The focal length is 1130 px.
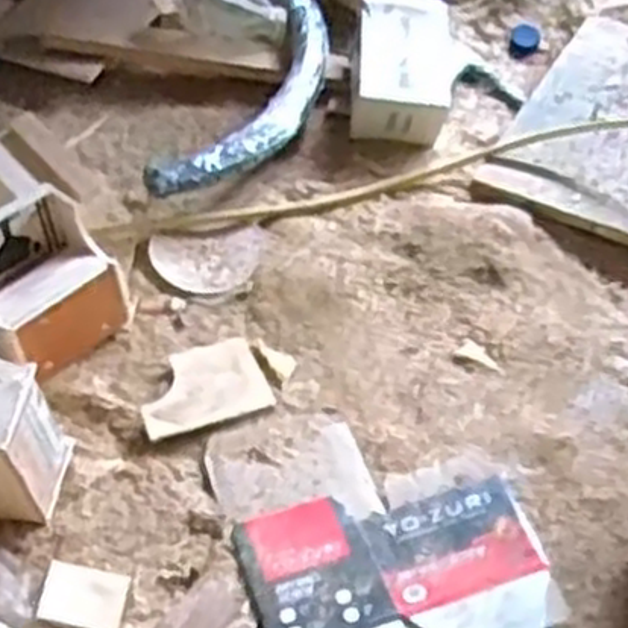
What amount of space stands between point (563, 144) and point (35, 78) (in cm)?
52.2

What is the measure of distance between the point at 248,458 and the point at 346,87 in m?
0.443

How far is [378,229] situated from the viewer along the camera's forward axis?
1004mm

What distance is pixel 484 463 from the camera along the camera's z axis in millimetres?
849

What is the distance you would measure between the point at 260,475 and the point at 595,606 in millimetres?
257

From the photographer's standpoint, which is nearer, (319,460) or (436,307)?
(319,460)

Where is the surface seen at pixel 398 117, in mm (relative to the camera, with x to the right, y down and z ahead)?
(80, -186, 1075)

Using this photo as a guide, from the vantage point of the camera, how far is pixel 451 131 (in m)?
1.127

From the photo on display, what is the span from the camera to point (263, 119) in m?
1.049

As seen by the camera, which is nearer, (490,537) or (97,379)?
(490,537)

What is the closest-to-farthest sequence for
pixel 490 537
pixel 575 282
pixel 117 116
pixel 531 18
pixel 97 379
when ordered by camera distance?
pixel 490 537, pixel 97 379, pixel 575 282, pixel 117 116, pixel 531 18

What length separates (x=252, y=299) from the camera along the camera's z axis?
944 mm

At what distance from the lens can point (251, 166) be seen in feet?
3.363

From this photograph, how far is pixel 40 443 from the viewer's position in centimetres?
78.4

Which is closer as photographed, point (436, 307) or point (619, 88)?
point (436, 307)

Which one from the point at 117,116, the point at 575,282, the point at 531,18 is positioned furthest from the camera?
the point at 531,18

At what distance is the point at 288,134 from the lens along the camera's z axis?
1055mm

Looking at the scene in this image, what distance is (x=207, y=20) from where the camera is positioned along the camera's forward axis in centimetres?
115.5

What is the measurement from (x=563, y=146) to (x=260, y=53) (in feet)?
1.061

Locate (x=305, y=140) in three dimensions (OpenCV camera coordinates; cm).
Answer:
(-0.8, -16.7, 108.9)

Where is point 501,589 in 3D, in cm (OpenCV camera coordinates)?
(12.9, 18.9, 77.0)

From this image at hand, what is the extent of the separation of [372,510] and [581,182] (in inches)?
15.69

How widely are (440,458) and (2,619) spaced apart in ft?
1.103
